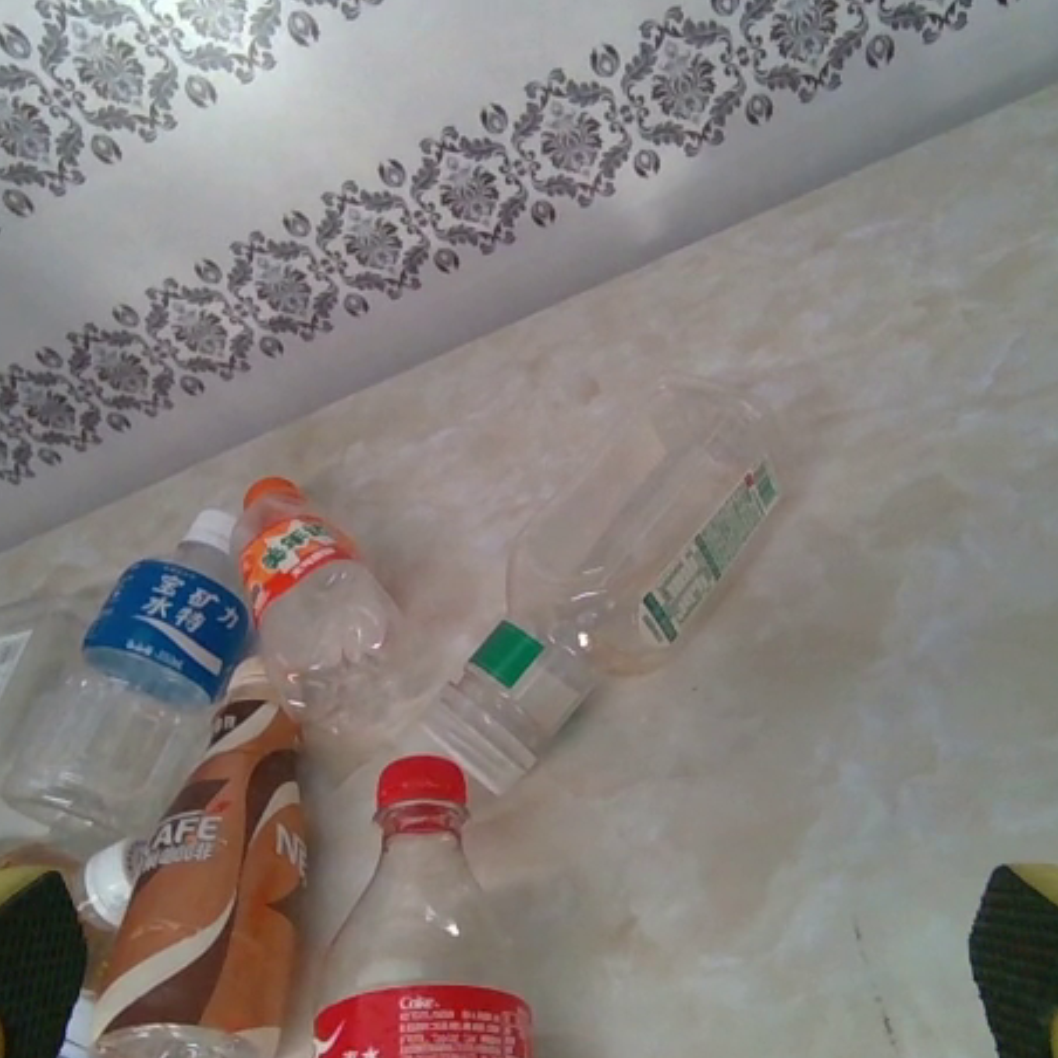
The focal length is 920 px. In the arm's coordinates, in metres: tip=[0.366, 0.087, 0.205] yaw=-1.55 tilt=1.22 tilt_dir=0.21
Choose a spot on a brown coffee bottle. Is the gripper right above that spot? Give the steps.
Brown coffee bottle: pixel (221, 895)
Where the gripper would land: below the image
Gap right in the image: about -0.183 m
Gap up in the image: about 0.085 m
Image right, in the arm's axes = (cos(yaw), sin(yaw)) = (cos(-1.55), sin(-1.55)) = (0.021, -1.000)
Image up, in the arm's axes = (-sin(yaw), cos(yaw)) = (1.000, 0.021)
Move = gap right * image right + gap up * image up = -0.183 * (0.021, -1.000) + 0.085 * (1.000, 0.021) = (0.081, 0.185) m
Goal = tip + move = (0.366, 0.087) + (0.081, 0.185) = (0.447, 0.272) m
Length of the move = sqrt(0.081^2 + 0.185^2) = 0.202 m
Lined up (within 0.02 m)? 0.202 >= 0.02, so no
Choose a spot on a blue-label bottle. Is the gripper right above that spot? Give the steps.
Blue-label bottle: pixel (153, 651)
Where the gripper would land: below the image
Gap right in the image: about -0.251 m
Gap up in the image: about 0.204 m
Image right, in the arm's axes = (cos(yaw), sin(yaw)) = (cos(-1.55), sin(-1.55)) = (0.021, -1.000)
Image up, in the arm's axes = (-sin(yaw), cos(yaw)) = (1.000, 0.021)
Move = gap right * image right + gap up * image up = -0.251 * (0.021, -1.000) + 0.204 * (1.000, 0.021) = (0.199, 0.255) m
Goal = tip + move = (0.366, 0.087) + (0.199, 0.255) = (0.565, 0.342) m
Length of the move = sqrt(0.199^2 + 0.255^2) = 0.323 m
Lined up (within 0.02 m)? 0.323 >= 0.02, so no
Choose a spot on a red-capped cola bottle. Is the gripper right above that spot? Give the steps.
Red-capped cola bottle: pixel (427, 1024)
Where the gripper would land: below the image
Gap right in the image: about -0.097 m
Gap up in the image: about 0.033 m
Image right, in the arm's axes = (cos(yaw), sin(yaw)) = (cos(-1.55), sin(-1.55)) = (0.021, -1.000)
Image up, in the arm's axes = (-sin(yaw), cos(yaw)) = (1.000, 0.021)
Move = gap right * image right + gap up * image up = -0.097 * (0.021, -1.000) + 0.033 * (1.000, 0.021) = (0.031, 0.098) m
Goal = tip + move = (0.366, 0.087) + (0.031, 0.098) = (0.397, 0.185) m
Length of the move = sqrt(0.031^2 + 0.098^2) = 0.103 m
Lined up (within 0.02 m)? 0.103 >= 0.02, so no
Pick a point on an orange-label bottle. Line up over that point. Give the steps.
Orange-label bottle: pixel (303, 579)
Where the gripper would land: below the image
Gap right in the image: about -0.167 m
Gap up in the image: about 0.210 m
Image right, in the arm's axes = (cos(yaw), sin(yaw)) = (cos(-1.55), sin(-1.55)) = (0.021, -1.000)
Image up, in the arm's axes = (-sin(yaw), cos(yaw)) = (1.000, 0.021)
Move = gap right * image right + gap up * image up = -0.167 * (0.021, -1.000) + 0.210 * (1.000, 0.021) = (0.206, 0.171) m
Goal = tip + move = (0.366, 0.087) + (0.206, 0.171) = (0.572, 0.258) m
Length of the move = sqrt(0.206^2 + 0.171^2) = 0.268 m
Lined up before the move (within 0.02 m)? 0.268 >= 0.02, so no
